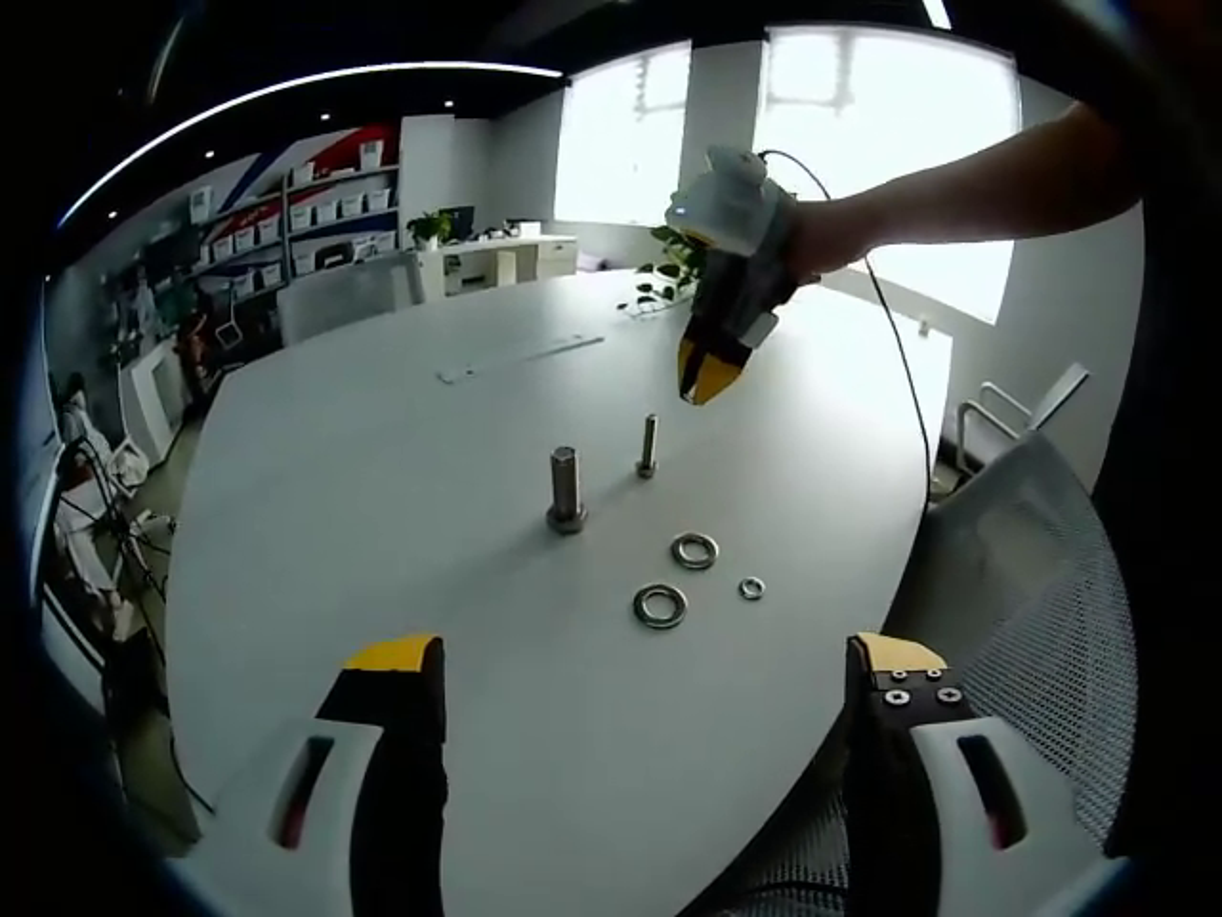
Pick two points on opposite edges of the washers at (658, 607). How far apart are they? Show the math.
Real size ~ 3.6 cm
Opposite edges: (632, 607), (686, 607)
Size in pixels = 686 - 632 = 54 px
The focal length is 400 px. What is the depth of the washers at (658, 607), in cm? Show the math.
Distance from the camera = focal length * real size / size in pixels = 400 * 3.6 / 54 = 26.7 cm
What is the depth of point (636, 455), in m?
0.405
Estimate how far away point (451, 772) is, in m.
0.153
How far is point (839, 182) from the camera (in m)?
2.076
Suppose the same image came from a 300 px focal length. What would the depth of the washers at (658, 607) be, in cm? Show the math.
Distance from the camera = focal length * real size / size in pixels = 300 * 3.6 / 54 = 20.0 cm
